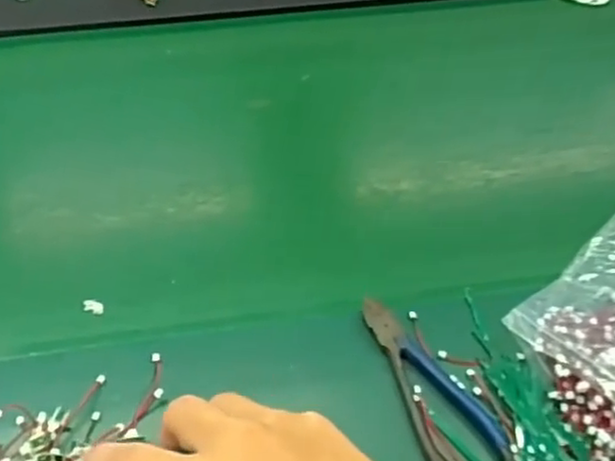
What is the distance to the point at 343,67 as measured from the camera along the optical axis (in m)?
0.677

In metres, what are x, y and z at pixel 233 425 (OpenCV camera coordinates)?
(-0.028, 0.074, 0.258)

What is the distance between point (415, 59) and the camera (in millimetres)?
662

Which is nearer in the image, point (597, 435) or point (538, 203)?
point (597, 435)

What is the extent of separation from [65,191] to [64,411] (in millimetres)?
354

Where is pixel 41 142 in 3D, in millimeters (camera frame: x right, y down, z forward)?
(-285, -95, 717)

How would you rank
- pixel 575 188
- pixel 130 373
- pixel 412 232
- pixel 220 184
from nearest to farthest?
1. pixel 130 373
2. pixel 575 188
3. pixel 412 232
4. pixel 220 184

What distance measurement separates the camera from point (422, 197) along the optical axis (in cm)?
61.6

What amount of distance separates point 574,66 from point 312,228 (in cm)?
28.7

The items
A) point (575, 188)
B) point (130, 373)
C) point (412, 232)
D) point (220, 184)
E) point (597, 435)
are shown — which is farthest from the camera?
point (220, 184)

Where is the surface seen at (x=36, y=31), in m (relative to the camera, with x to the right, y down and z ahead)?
(-0.287, -0.211, 0.706)

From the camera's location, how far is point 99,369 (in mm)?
443

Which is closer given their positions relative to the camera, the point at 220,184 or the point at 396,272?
the point at 396,272

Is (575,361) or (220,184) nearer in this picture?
(575,361)

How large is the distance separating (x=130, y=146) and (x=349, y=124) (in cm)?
23.6

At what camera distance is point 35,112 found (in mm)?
714

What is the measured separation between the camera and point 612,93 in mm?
567

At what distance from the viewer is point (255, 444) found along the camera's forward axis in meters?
0.251

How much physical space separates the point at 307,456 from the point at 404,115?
0.443 m

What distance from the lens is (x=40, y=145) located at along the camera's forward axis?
28.23 inches

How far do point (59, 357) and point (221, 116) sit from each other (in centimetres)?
32.9

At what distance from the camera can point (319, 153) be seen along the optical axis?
66.4 centimetres

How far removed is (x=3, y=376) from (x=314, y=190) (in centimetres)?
33.1
